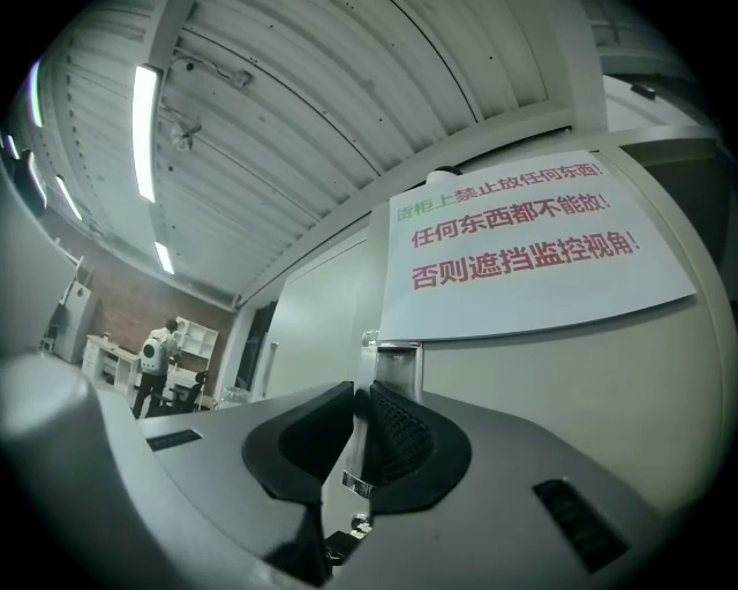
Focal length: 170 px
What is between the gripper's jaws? A shiny metal handle on the pale cabinet is between the jaws.
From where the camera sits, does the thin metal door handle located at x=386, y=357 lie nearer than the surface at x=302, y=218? yes
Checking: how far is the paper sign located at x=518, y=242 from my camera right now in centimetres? 10.6
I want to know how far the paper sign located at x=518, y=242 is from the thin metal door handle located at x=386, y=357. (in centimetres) 13.3
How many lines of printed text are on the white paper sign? Three lines
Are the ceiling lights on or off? On
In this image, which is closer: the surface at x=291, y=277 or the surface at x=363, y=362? surface at x=363, y=362
